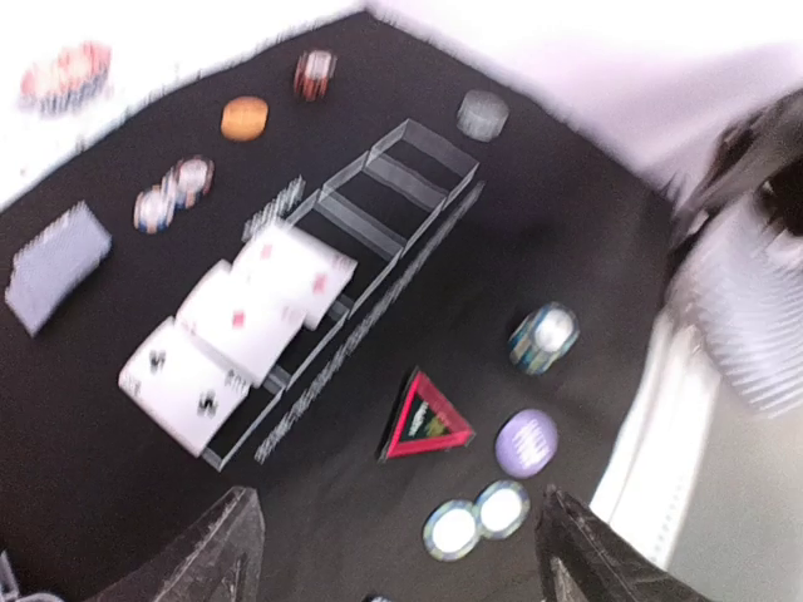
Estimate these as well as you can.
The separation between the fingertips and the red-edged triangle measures 22.0 centimetres.
